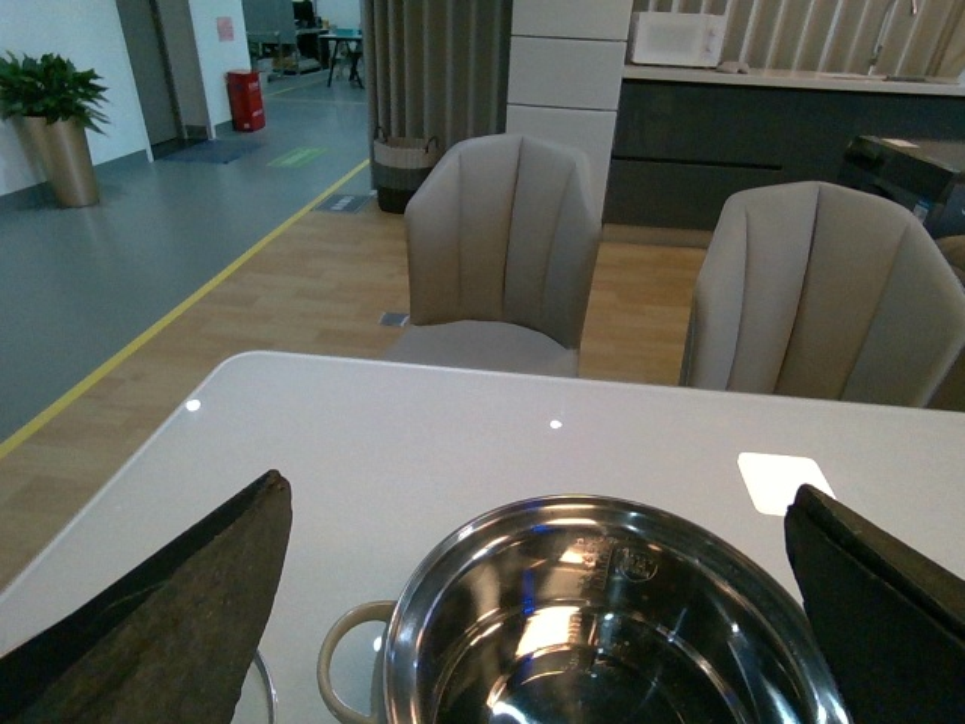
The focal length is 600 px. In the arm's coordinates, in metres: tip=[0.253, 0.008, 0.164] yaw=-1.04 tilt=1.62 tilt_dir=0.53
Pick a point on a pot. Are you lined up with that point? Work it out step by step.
Pot: at (564, 607)
Spot straight below the gripper: below the picture
Error right in the picture ≈ 0.058 m
Error up in the picture ≈ 0.209 m
Picture right, in the arm's axes = (cos(yaw), sin(yaw)) = (cos(-1.04), sin(-1.04)) = (0.506, -0.862)
Picture up, in the arm's axes = (-sin(yaw), cos(yaw)) = (0.862, 0.506)
Move = error right × picture right + error up × picture up = 0.058 × (0.506, -0.862) + 0.209 × (0.862, 0.506) = (0.210, 0.056) m
Target = tip + move = (0.253, 0.008) + (0.210, 0.056) = (0.463, 0.064) m
Distance to move = √(0.210² + 0.056²) = 0.217 m
Lined up (within 0.02 m)? 0.217 ≥ 0.02, so no
